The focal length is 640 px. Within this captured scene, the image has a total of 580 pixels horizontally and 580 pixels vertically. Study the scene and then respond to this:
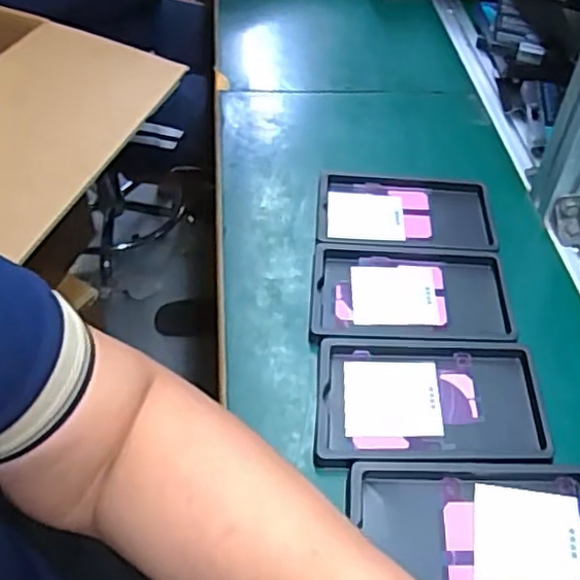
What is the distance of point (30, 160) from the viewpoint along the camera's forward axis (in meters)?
0.631

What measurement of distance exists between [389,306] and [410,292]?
0.022 m

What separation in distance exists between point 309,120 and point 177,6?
0.669 metres

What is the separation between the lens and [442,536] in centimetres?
40.5

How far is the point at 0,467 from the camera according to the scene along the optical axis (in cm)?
32.1

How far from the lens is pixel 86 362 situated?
1.066 feet

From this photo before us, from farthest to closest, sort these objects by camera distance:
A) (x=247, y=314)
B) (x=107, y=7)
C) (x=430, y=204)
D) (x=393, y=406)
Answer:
1. (x=107, y=7)
2. (x=430, y=204)
3. (x=247, y=314)
4. (x=393, y=406)

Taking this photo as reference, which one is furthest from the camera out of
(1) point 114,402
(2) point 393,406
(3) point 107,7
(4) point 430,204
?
(3) point 107,7

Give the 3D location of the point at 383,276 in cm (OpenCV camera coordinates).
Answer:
(8.0, -1.2, 53.1)

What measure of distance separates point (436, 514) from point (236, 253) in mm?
258

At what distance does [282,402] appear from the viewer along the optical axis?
0.461 metres

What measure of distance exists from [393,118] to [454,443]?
1.187ft

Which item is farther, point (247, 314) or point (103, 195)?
point (103, 195)

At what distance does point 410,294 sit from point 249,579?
27.5 cm

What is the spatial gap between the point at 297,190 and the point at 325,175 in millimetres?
30

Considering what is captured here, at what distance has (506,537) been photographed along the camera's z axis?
0.401 m

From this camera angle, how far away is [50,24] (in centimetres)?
77.2

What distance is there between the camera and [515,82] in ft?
2.245

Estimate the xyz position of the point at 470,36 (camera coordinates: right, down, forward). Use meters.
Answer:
(0.235, -0.334, 0.778)

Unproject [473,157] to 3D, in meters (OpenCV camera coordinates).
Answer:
(0.187, -0.135, 0.616)

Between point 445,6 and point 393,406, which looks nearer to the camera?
point 393,406

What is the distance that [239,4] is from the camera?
81.4 cm

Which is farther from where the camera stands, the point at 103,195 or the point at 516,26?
the point at 103,195
